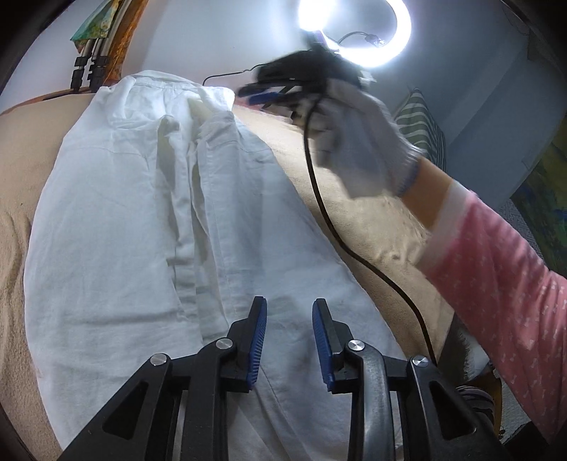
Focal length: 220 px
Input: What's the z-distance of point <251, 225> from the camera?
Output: Approx. 15.8 centimetres.
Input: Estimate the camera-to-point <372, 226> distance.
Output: Approx. 31.2 centimetres.
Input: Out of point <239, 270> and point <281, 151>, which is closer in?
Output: Point <239, 270>.
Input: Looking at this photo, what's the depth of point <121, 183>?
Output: Approx. 12.4 centimetres.
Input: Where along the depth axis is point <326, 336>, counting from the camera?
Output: Approx. 8.4 centimetres.
